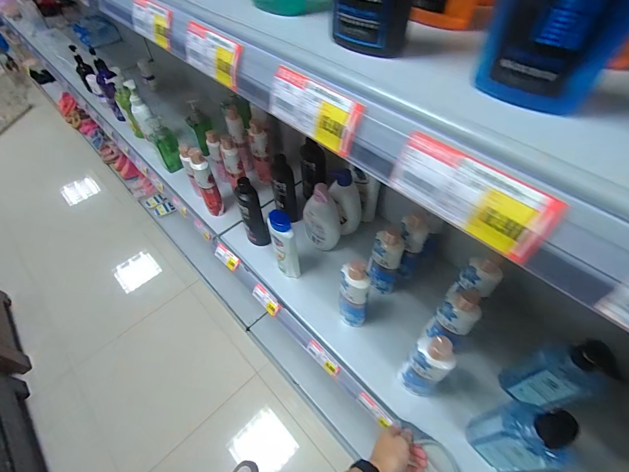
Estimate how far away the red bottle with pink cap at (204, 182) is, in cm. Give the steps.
Edge pixels: (192, 147), (219, 216)
Actual span: about 20.3 cm
Span in the image = sqrt((219 - 192)^2 + (216 - 147)^2) = 74 px
Focal length: about 320 px
Distance = focal length * actual span / span in the image = 320 * 20.3 / 74 = 87.8 cm
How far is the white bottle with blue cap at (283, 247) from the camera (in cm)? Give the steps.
Edge pixels: (275, 209), (292, 278)
Actual span: about 16.7 cm
Span in the image = sqrt((292 - 275)^2 + (278 - 209)^2) = 71 px
Distance = focal length * actual span / span in the image = 320 * 16.7 / 71 = 75.3 cm
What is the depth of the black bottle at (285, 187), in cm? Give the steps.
Edge pixels: (283, 154), (290, 220)
Actual span: about 17.9 cm
Span in the image = sqrt((290 - 283)^2 + (220 - 154)^2) = 66 px
Distance = focal length * actual span / span in the image = 320 * 17.9 / 66 = 86.8 cm
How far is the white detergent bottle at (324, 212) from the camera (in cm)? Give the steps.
Edge pixels: (315, 185), (329, 250)
Actual span: about 16.8 cm
Span in the image = sqrt((329 - 315)^2 + (250 - 185)^2) = 66 px
Distance = focal length * actual span / span in the image = 320 * 16.8 / 66 = 81.5 cm
